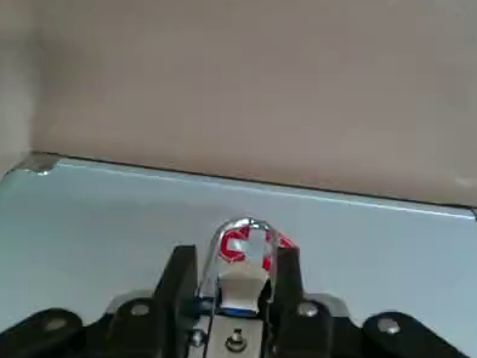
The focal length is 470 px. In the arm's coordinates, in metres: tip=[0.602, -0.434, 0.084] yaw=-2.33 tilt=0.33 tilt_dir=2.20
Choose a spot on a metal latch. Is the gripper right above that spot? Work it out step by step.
Metal latch: pixel (236, 306)
Where the gripper would land: (238, 272)
Error right in the picture ≈ 0.000 m
Error up in the picture ≈ 0.000 m
Picture right, in the arm's axes = (cos(yaw), sin(yaw)) = (cos(-2.33), sin(-2.33)) = (-0.688, -0.725)
Picture up, in the arm's axes = (-sin(yaw), cos(yaw)) = (0.725, -0.688)
Move = error right * picture right + error up * picture up = 0.000 * (-0.688, -0.725) + 0.000 * (0.725, -0.688) = (0.000, 0.000) m
New position = tip + move = (0.602, -0.434) + (0.000, 0.000) = (0.602, -0.434) m
Distance to move = sqrt(0.000^2 + 0.000^2) = 0.000 m
Lined up (within 0.02 m)? 0.000 < 0.02, so yes
